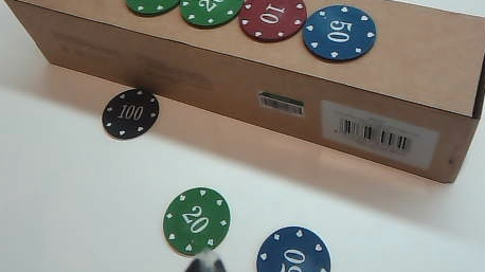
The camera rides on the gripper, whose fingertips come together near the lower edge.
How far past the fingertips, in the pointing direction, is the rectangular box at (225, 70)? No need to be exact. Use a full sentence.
Looking down the gripper's axis, the fingertips are behind the rectangular box at (225, 70) by 7 in.

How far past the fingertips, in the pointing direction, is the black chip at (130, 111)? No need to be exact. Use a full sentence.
Looking down the gripper's axis, the fingertips are behind the black chip at (130, 111) by 8 in.

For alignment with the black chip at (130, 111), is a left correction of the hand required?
Yep.

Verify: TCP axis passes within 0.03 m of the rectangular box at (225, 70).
Nope.

